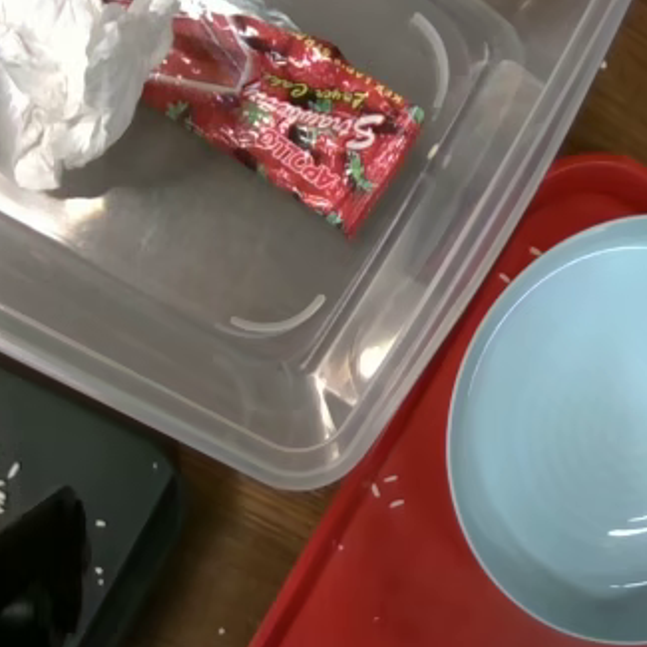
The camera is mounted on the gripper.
What's the minimum gripper opening that fits around the red wrapper at pixel (255, 84)?
About 0.051 meters.
Between the red tray at pixel (389, 588) and the red wrapper at pixel (255, 84), what's the distance?
About 0.212 meters.
How long is the red wrapper at pixel (255, 84) in actual size?
About 0.091 meters.
Tell me the distance from the camera to the red tray at pixel (389, 588).
About 0.277 meters.
Give me the depth of the red wrapper at pixel (255, 84).
About 0.233 meters.
